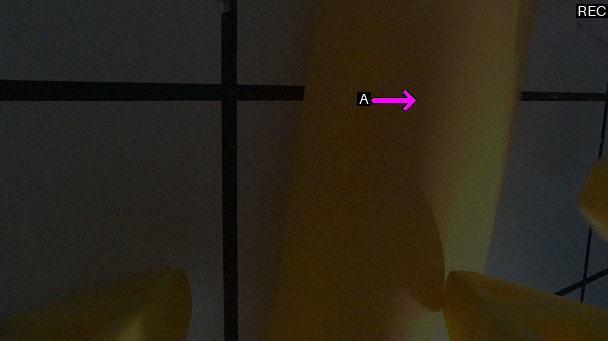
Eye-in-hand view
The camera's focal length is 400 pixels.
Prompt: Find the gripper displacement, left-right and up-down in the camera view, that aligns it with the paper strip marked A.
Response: 0.021 m right; 0.042 m up

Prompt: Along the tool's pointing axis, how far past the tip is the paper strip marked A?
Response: 0.014 m

